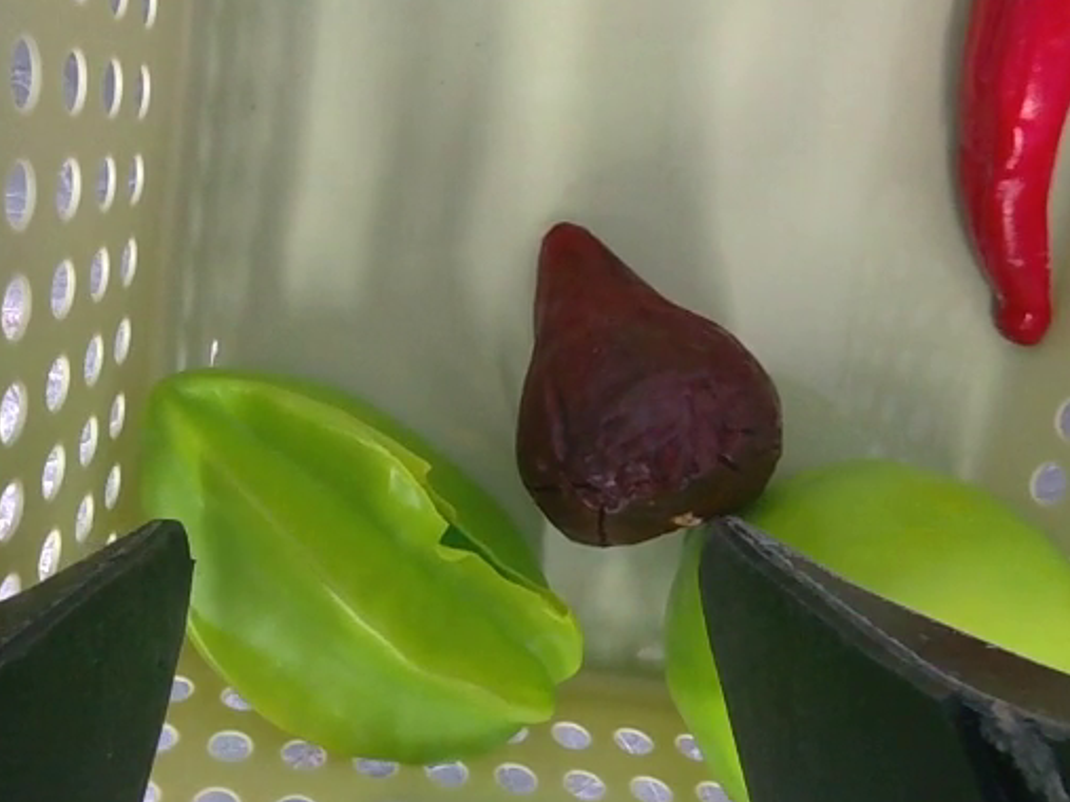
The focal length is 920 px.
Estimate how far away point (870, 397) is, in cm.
20.7
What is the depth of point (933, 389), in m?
0.207
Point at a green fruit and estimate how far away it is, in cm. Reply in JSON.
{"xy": [895, 524], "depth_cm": 15.9}
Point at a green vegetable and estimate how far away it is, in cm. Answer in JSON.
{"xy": [387, 629], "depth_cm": 15.6}
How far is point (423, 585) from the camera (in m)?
0.160
